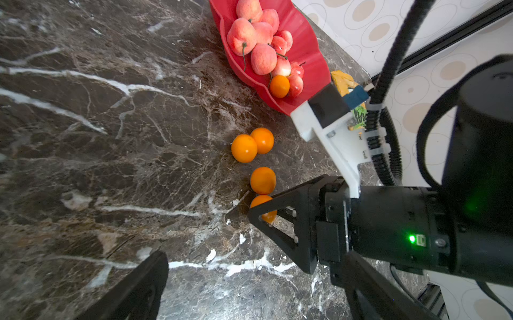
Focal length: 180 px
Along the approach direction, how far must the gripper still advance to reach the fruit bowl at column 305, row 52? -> Approximately 0.347 meters
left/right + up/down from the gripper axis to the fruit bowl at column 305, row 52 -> Right: 0.103 meters, up: 0.105 meters
